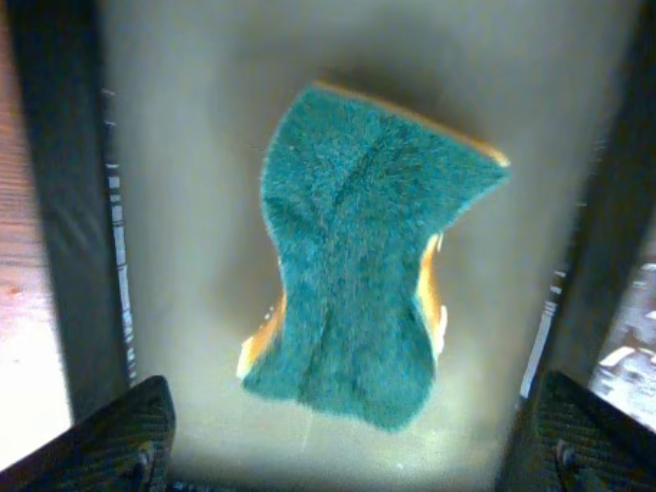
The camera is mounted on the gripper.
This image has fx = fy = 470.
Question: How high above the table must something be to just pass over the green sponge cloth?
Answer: 2.8 cm

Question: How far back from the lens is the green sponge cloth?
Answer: 14.4 cm

